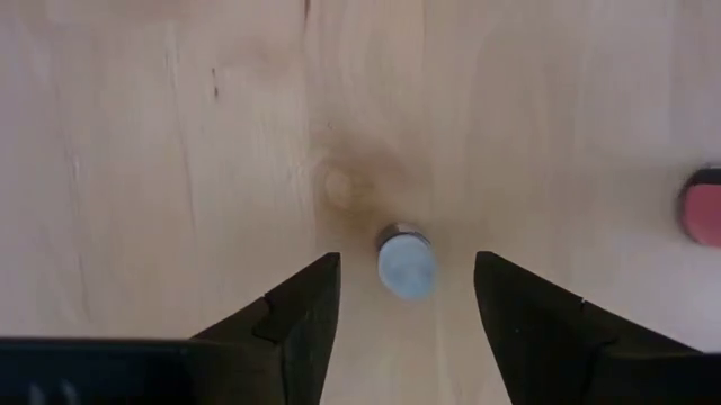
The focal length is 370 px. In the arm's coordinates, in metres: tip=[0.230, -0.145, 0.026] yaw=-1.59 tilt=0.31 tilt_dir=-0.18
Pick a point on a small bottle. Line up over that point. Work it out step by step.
Small bottle: pixel (407, 258)
Where the gripper would land: (395, 267)
Offset right in the picture ~ 0.004 m
Offset up in the picture ~ 0.003 m
Picture right, in the arm's axes = (cos(yaw), sin(yaw)) = (cos(-1.59), sin(-1.59)) = (-0.019, -1.000)
Picture up, in the arm's axes = (-sin(yaw), cos(yaw)) = (1.000, -0.019)
Move = offset right * picture right + offset up * picture up = 0.004 * (-0.019, -1.000) + 0.003 * (1.000, -0.019) = (0.003, -0.004) m
Goal = tip + move = (0.230, -0.145) + (0.003, -0.004) = (0.233, -0.149) m
Distance to move = sqrt(0.003**2 + (-0.004)**2) = 0.005 m
Lined up to begin with (within 0.02 m)? 0.005 < 0.02, so yes
